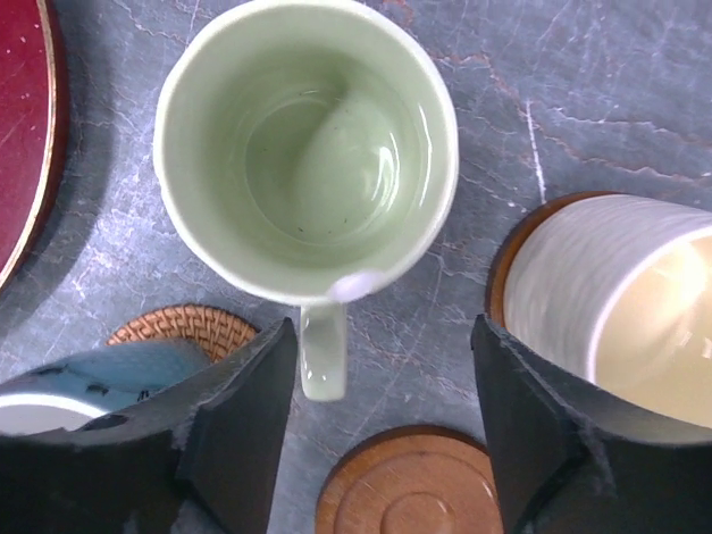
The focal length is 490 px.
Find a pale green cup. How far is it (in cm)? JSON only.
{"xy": [309, 148], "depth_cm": 22.2}
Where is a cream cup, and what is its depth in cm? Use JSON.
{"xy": [683, 314], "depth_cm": 24.2}
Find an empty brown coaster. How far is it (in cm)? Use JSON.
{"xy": [410, 494], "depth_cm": 25.8}
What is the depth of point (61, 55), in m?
0.207
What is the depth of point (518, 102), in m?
0.237
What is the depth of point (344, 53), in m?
0.165
